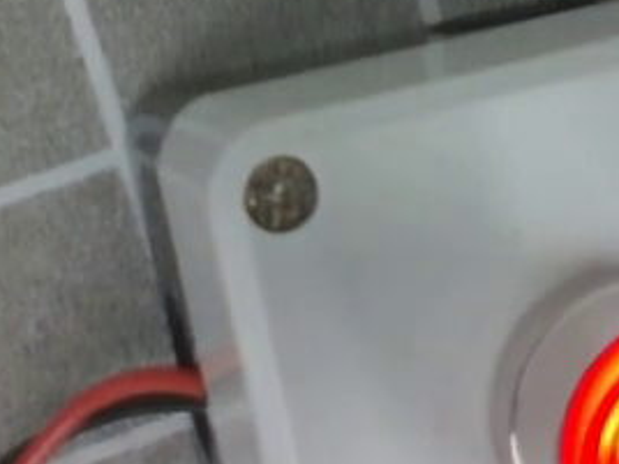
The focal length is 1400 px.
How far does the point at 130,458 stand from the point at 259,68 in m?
0.056

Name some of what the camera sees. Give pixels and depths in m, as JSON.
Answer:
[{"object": "grey box", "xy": [407, 229], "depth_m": 0.125}]

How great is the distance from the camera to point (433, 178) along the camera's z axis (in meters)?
0.125

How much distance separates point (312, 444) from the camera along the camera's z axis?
128 mm

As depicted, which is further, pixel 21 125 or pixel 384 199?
pixel 21 125

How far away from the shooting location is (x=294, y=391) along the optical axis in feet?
0.414

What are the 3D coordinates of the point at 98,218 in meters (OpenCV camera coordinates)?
(-0.028, -0.002, 0.185)

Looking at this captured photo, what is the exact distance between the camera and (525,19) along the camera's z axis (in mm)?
194

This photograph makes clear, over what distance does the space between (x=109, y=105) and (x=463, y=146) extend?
0.071 meters

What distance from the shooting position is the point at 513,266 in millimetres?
127

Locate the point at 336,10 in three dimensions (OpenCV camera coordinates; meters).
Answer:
(0.004, -0.030, 0.188)

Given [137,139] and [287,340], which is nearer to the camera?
[287,340]

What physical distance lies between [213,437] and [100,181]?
3.8cm

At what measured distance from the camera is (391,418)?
128 millimetres

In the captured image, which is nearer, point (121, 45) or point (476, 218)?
point (476, 218)

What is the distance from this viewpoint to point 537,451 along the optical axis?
0.127 metres

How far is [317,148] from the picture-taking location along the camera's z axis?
0.123 m

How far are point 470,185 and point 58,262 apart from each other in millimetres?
76
